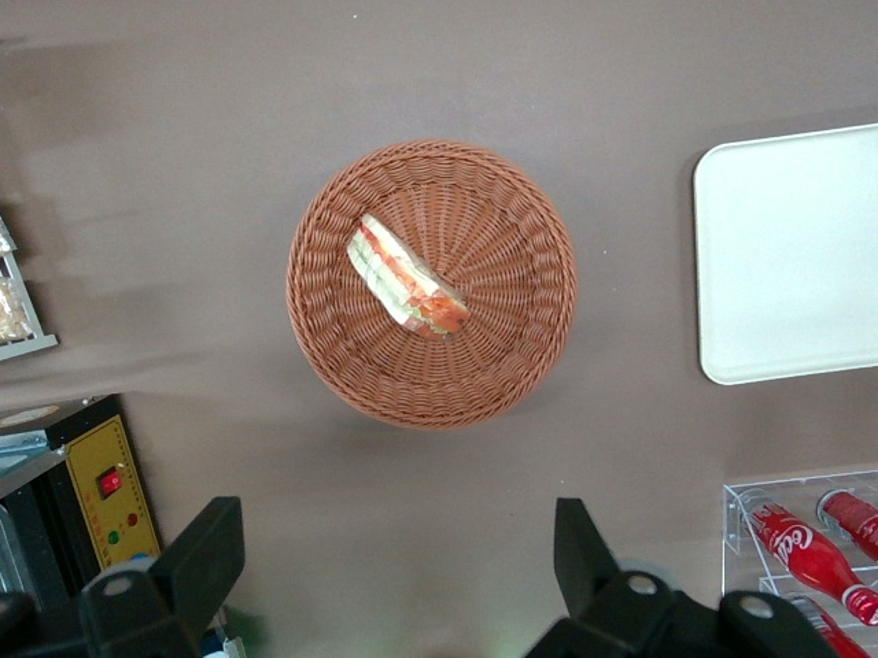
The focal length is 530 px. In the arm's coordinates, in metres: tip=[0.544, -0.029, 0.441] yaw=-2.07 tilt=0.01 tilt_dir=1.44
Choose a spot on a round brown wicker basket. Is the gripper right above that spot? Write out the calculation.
Round brown wicker basket: pixel (461, 206)
Where the gripper would land: (430, 330)
Offset right in the picture ≈ 0.033 m
Offset up in the picture ≈ 0.121 m
Picture right, in the arm's axes = (cos(yaw), sin(yaw)) = (cos(-2.07), sin(-2.07)) = (-0.479, -0.878)
Picture up, in the arm's axes = (-sin(yaw), cos(yaw)) = (0.878, -0.479)
Move = offset right * picture right + offset up * picture up = 0.033 * (-0.479, -0.878) + 0.121 * (0.878, -0.479) = (0.090, -0.087) m
New position = tip + move = (0.544, -0.029) + (0.090, -0.087) = (0.634, -0.116) m
Length of the move = sqrt(0.090^2 + (-0.087)^2) = 0.125 m
Lined up (within 0.02 m)? 0.125 >= 0.02, so no
